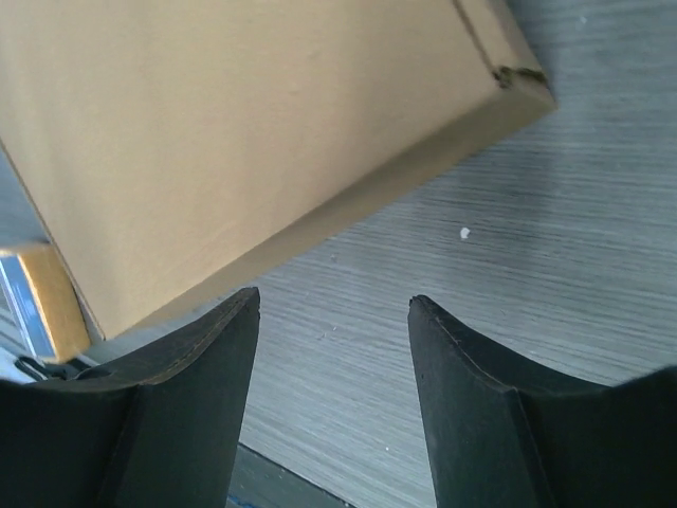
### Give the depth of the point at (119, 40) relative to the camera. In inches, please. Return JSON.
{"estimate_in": 6.5}

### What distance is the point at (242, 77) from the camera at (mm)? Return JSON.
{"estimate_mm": 137}

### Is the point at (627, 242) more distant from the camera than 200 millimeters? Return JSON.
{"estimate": false}

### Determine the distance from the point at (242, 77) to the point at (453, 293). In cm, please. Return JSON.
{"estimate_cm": 12.3}

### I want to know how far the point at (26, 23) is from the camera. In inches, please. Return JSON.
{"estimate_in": 7.7}

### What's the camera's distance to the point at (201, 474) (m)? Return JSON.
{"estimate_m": 0.090}

